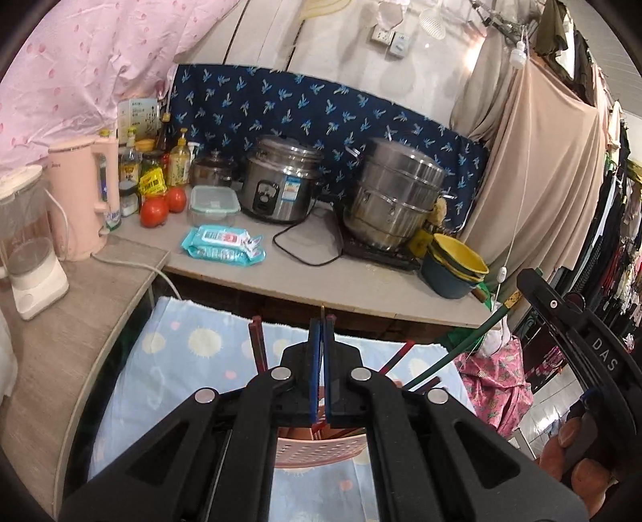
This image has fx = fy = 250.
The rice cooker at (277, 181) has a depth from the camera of 69 centimeters.
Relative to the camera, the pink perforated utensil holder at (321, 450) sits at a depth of 21 centimeters.
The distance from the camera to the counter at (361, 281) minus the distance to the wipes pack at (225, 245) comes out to 13 centimeters.
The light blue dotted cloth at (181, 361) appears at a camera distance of 32 centimeters.
